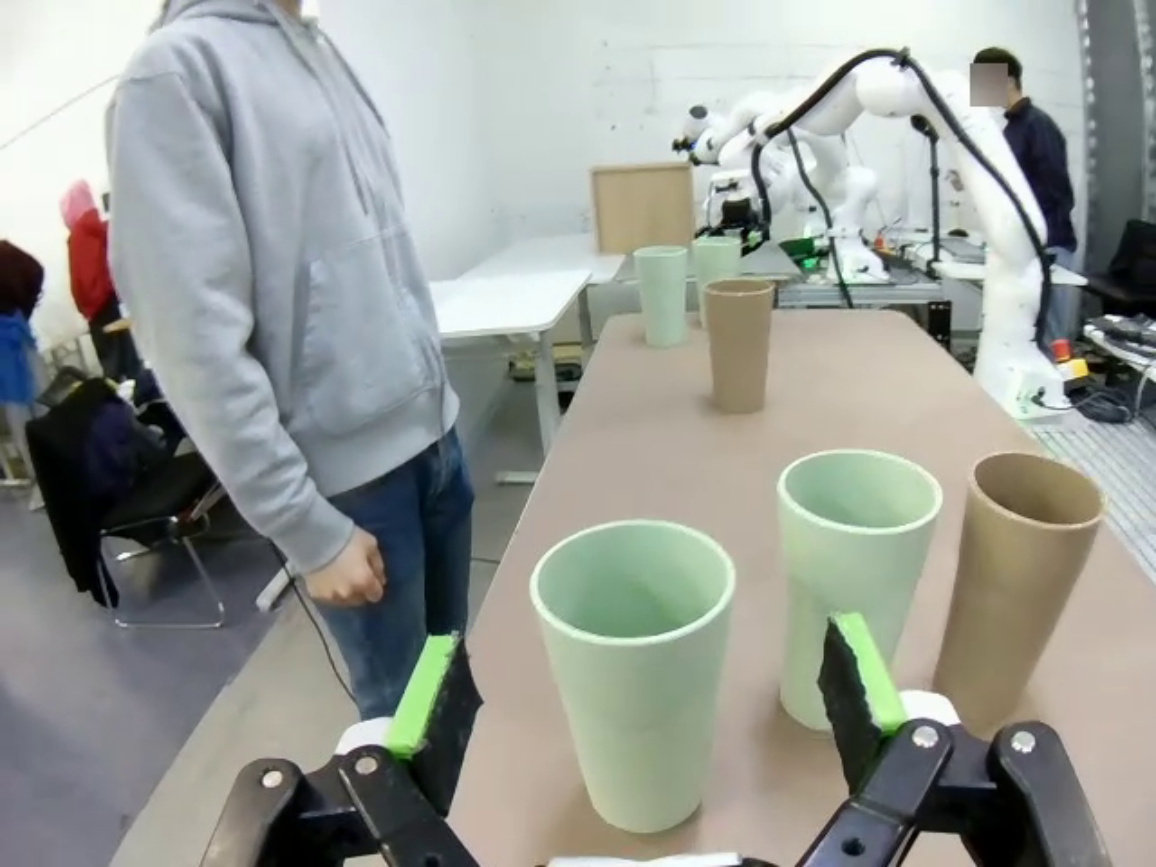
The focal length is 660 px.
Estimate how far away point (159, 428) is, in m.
2.270
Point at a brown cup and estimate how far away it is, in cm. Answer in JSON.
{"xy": [1037, 559], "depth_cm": 26.8}
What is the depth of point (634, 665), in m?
0.242
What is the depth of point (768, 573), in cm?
51.8
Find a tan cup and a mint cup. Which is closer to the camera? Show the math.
Tan cup: at (741, 306), depth ≈ 74.3 cm
Mint cup: at (633, 596), depth ≈ 32.2 cm
Compare the depths: 32.2 < 74.3
Answer: mint cup
